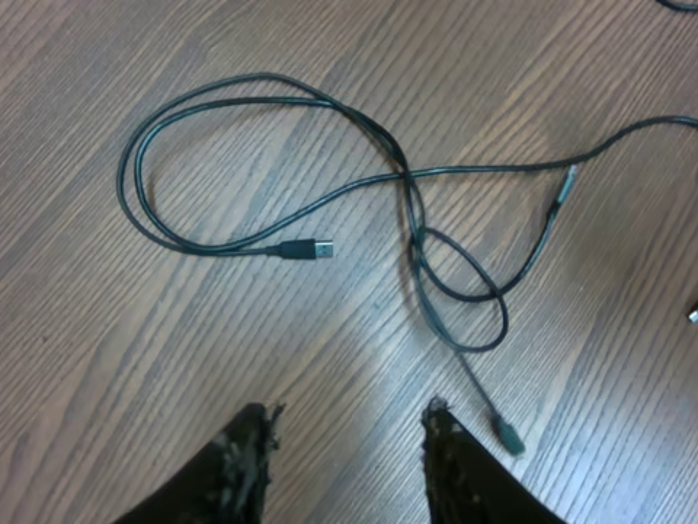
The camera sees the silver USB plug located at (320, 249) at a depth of 352 millimetres.
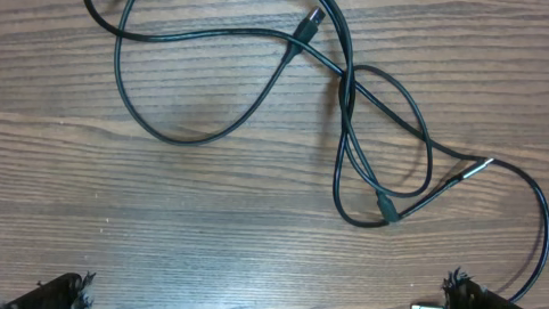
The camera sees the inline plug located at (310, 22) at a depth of 302 millimetres.
